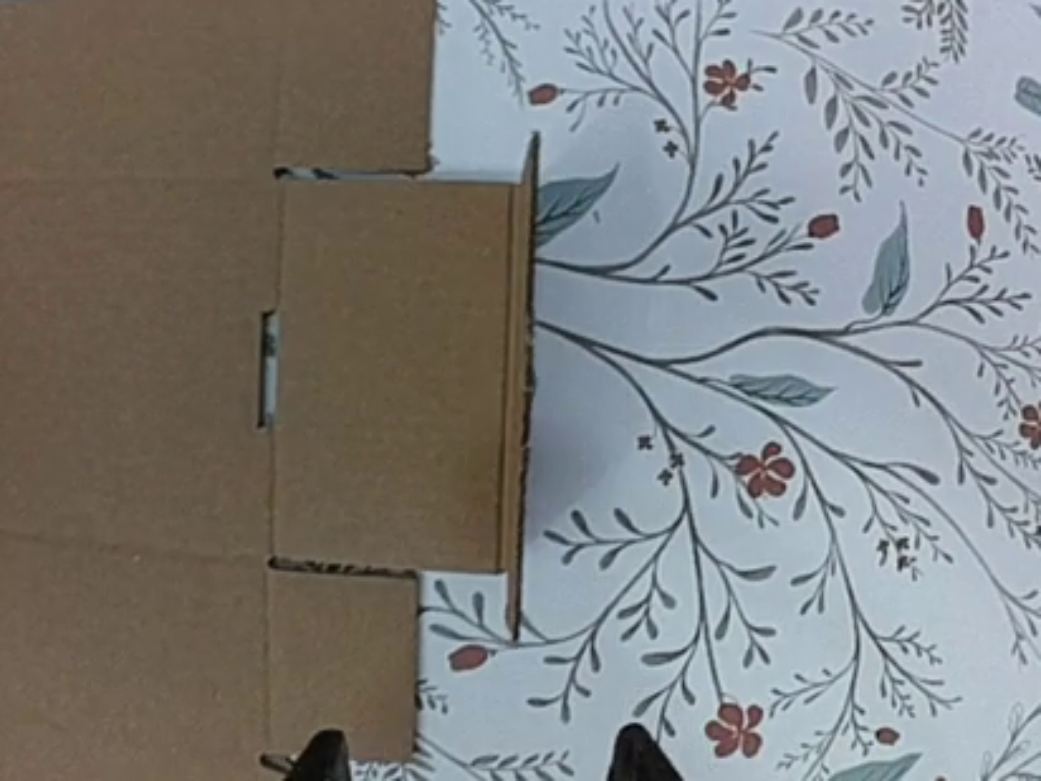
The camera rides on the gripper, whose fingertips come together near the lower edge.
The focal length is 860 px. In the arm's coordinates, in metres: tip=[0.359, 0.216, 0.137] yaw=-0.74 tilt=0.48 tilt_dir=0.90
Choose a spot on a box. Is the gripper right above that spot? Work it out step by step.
Box: pixel (157, 395)
Going straight down, the gripper lands at: (493, 546)
Gap right in the picture: about -0.090 m
Gap up in the picture: about 0.041 m
Picture right, in the arm's axes = (cos(yaw), sin(yaw)) = (cos(-0.74), sin(-0.74)) = (0.738, -0.674)
Picture up, in the arm's axes = (-sin(yaw), cos(yaw)) = (0.674, 0.738)
Move = gap right * picture right + gap up * picture up = -0.090 * (0.738, -0.674) + 0.041 * (0.674, 0.738) = (-0.039, 0.091) m
Goal = tip + move = (0.359, 0.216) + (-0.039, 0.091) = (0.320, 0.307) m
Length of the move = sqrt((-0.039)^2 + 0.091^2) = 0.099 m
Lined up (within 0.02 m)? 0.099 >= 0.02, so no
